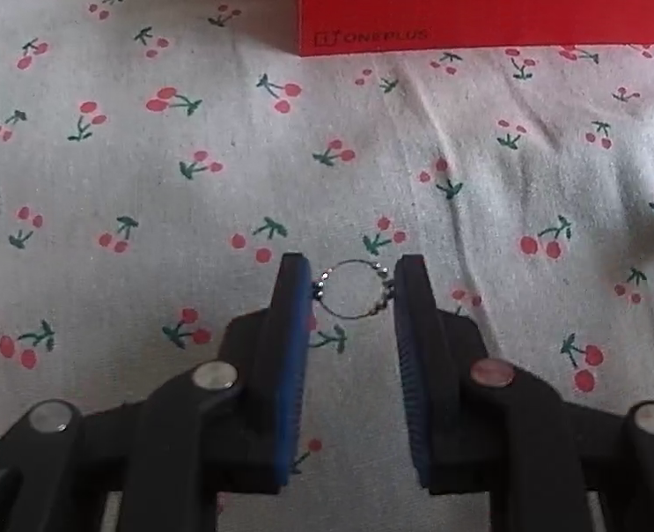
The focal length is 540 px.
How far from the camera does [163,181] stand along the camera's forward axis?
6.08 inches

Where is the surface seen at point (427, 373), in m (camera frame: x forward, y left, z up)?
(0.086, -0.016, -0.018)

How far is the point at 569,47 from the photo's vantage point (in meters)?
0.189

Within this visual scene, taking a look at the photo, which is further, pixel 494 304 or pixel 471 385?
pixel 494 304

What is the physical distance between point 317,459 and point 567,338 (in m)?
0.077

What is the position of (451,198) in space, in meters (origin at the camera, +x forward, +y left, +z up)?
(0.159, -0.038, 0.020)

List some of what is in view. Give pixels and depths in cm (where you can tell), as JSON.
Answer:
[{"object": "cherry-print bedsheet", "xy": [19, 22], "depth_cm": 17.8}, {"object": "thin silver ring", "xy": [356, 290]}]

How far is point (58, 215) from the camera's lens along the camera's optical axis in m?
0.150

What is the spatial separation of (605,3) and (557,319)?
12.0cm

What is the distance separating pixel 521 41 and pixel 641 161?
2.60 inches

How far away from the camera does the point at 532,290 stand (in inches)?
5.96

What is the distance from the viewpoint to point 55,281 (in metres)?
0.144

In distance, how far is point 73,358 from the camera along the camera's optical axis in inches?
5.42

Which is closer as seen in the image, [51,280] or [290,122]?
[51,280]

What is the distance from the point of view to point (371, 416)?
0.137m

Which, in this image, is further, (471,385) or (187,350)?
(187,350)

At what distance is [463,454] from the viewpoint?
0.075m

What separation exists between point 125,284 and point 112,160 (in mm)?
40
